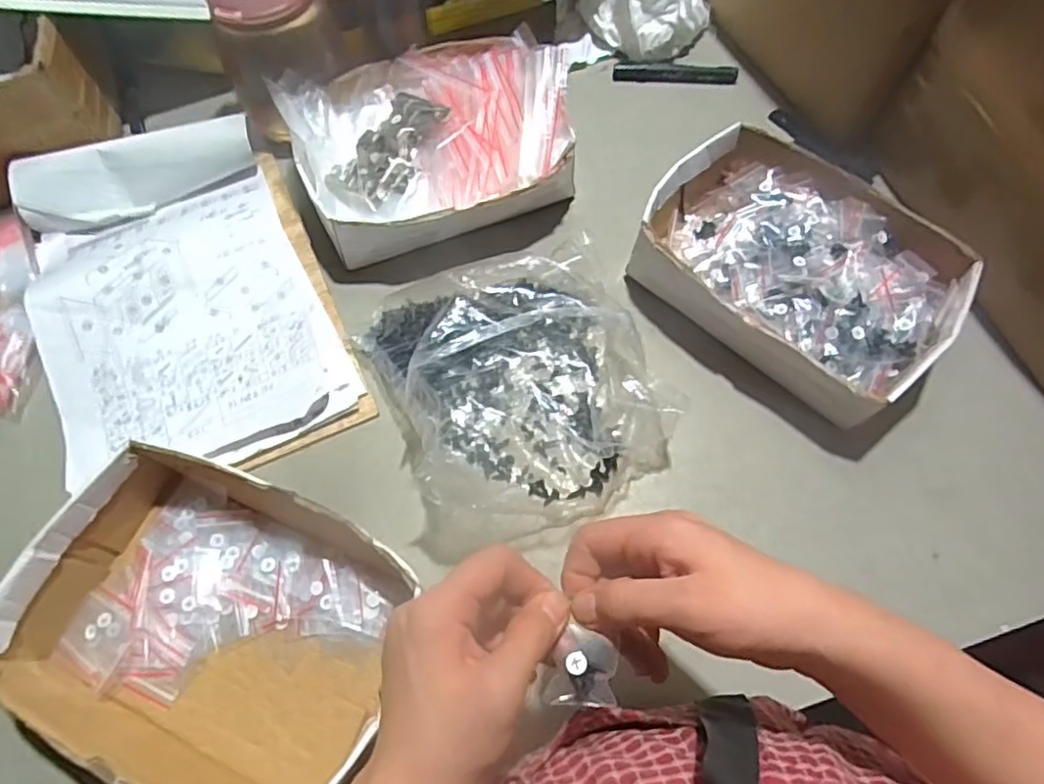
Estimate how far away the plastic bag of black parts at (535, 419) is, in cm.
48.7
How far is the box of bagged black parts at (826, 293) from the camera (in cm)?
54.4
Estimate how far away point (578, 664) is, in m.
0.312
